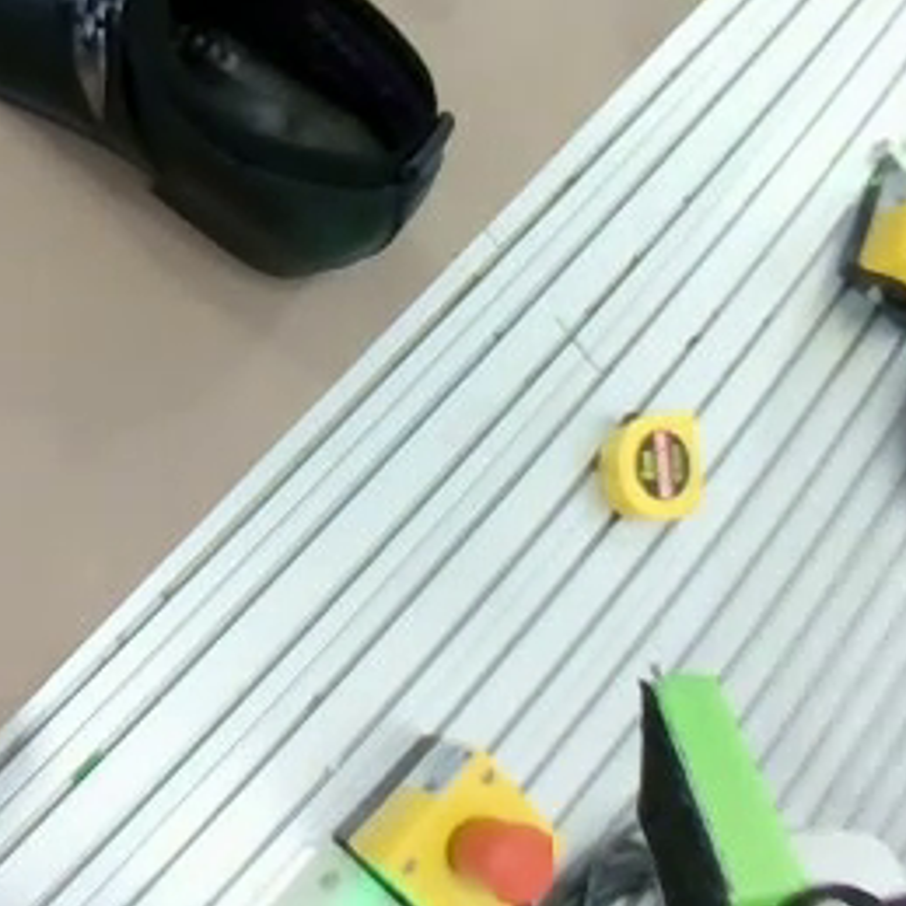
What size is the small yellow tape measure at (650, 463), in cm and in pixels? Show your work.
True size ≈ 5.9 cm
Endpoints: (650, 411), (650, 519)
Size in pixels = 519 - 411 = 108 px
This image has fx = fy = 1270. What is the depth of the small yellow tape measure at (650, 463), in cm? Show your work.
Distance from the camera = focal length × true size / size in pixels = 1270 × 5.9 / 108 = 69.4 cm
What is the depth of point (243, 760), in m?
0.589
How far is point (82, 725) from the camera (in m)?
0.566
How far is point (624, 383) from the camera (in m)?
0.697
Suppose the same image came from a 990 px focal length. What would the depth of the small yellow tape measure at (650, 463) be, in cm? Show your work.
Distance from the camera = focal length × true size / size in pixels = 990 × 5.9 / 108 = 54.1 cm
